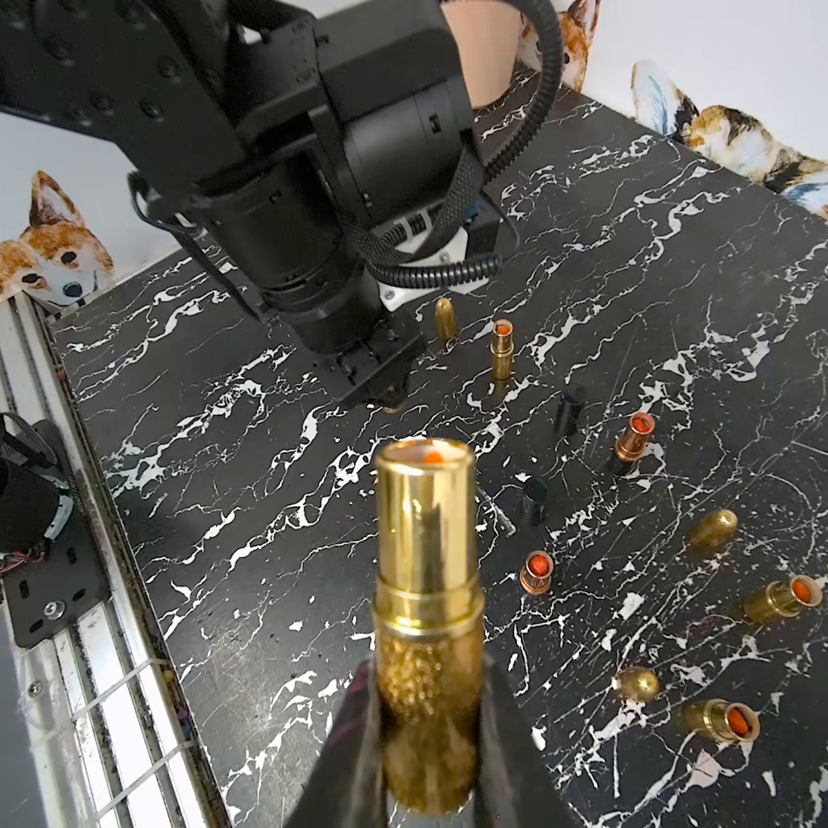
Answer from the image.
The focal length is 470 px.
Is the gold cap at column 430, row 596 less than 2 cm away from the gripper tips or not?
Nope.
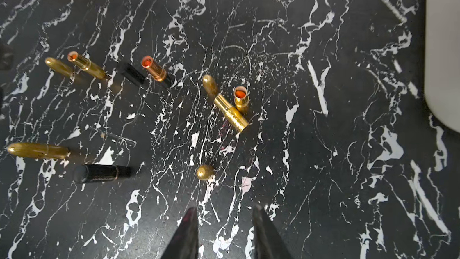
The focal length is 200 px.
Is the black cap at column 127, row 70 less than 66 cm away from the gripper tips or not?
Yep.
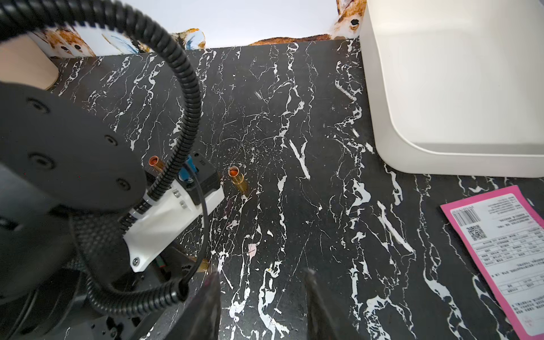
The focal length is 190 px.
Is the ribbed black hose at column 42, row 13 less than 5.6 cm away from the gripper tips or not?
Nope.
